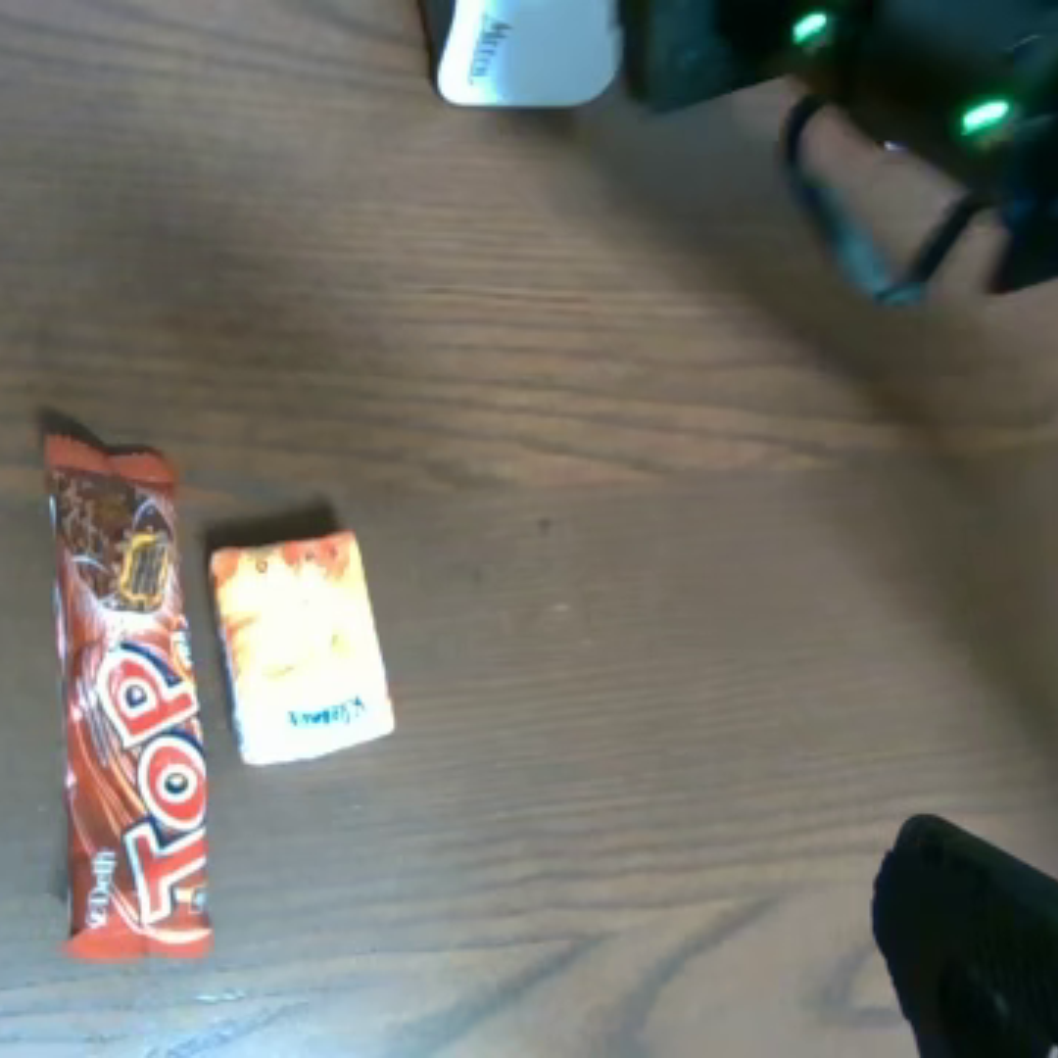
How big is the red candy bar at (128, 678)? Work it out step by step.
Physical span ≈ 17.3 cm
Edges: (119, 454), (140, 956)
Span in pixels = √((140 - 119)² + (956 - 454)²) = 502 px
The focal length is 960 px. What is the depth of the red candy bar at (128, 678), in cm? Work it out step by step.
Depth = focal length · physical span / span in pixels = 960 · 17.3 / 502 = 33.1 cm
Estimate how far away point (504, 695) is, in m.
0.381
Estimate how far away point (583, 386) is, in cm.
42.6
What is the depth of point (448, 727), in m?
0.371
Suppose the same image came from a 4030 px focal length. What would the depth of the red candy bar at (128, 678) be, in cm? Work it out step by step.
Depth = focal length · physical span / span in pixels = 4030 · 17.3 / 502 = 138.9 cm
